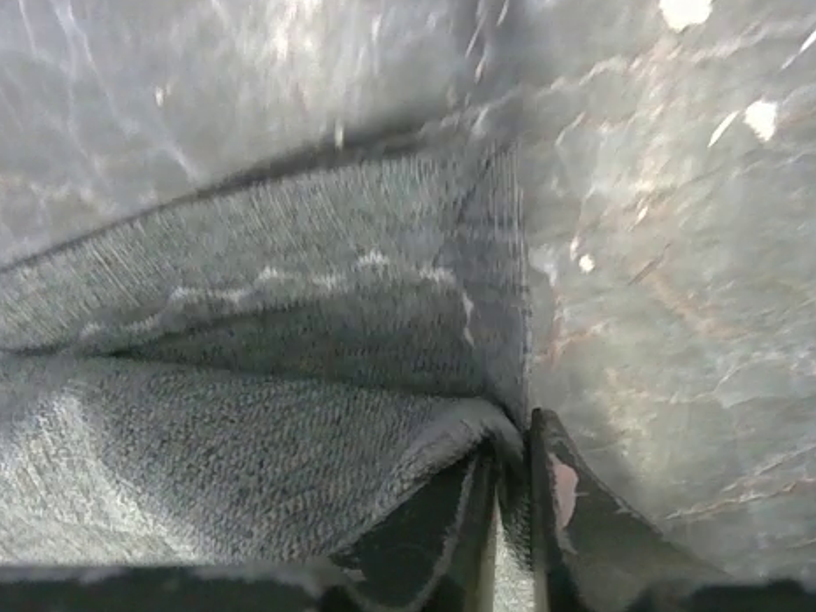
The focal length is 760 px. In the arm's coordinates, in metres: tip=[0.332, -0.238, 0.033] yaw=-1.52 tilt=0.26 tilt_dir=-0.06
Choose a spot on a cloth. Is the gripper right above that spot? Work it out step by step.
Cloth: pixel (181, 397)
Spot straight below the gripper: (509, 373)
Gap right in the image ~ -0.068 m
Gap up in the image ~ -0.001 m
Image right, in the arm's axes = (cos(yaw), sin(yaw)) = (cos(-1.52), sin(-1.52)) = (0.051, -0.999)
Image up, in the arm's axes = (-sin(yaw), cos(yaw)) = (0.999, 0.051)
Move = gap right * image right + gap up * image up = -0.068 * (0.051, -0.999) + (-0.001) * (0.999, 0.051) = (-0.004, 0.068) m
New position = tip + move = (0.332, -0.238) + (-0.004, 0.068) = (0.328, -0.170) m
Length of the move = sqrt((-0.004)**2 + 0.068**2) = 0.068 m
Lined up (within 0.02 m)? 0.068 >= 0.02, so no
